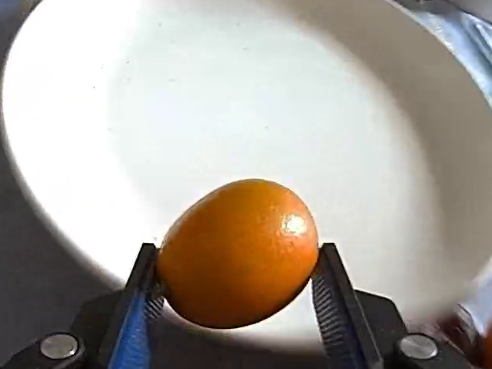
**Question:** In this wrist-camera image, is the white plate at (x=172, y=73) closer to the camera than the small orange fruit at (x=236, y=258) or farther from it?
**Answer:** Farther

**Question:** Within the camera frame, is the small orange fruit at (x=236, y=258) situated up or down from the white plate at (x=172, y=73)?
**Answer:** Down

**Question:** To sit in the horizontal centre of the image, should the white plate at (x=172, y=73) move right or left?
**Answer:** Right

